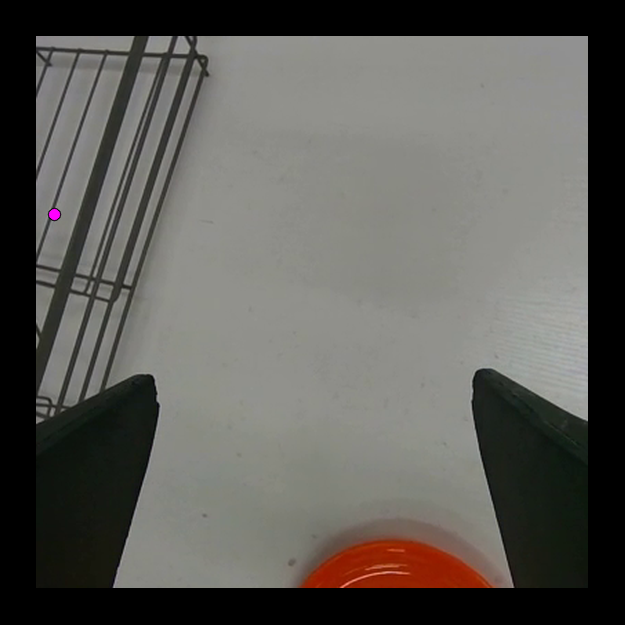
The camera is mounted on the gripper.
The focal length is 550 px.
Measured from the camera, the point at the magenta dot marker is 18.3 inches away.
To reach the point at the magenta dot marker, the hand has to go left.
